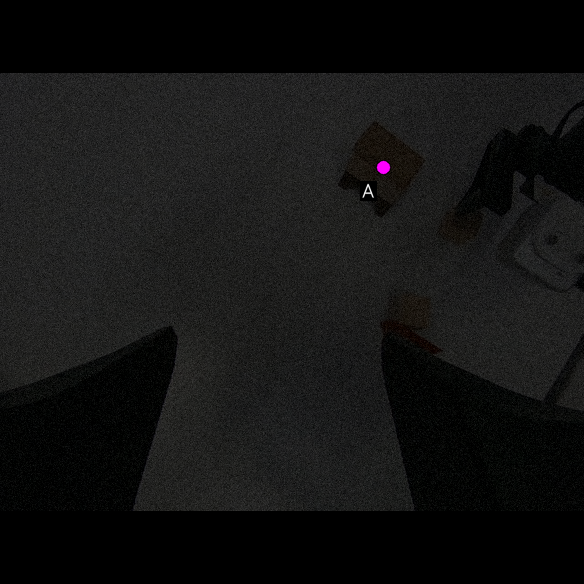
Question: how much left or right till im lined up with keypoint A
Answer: 87 mm to the right.

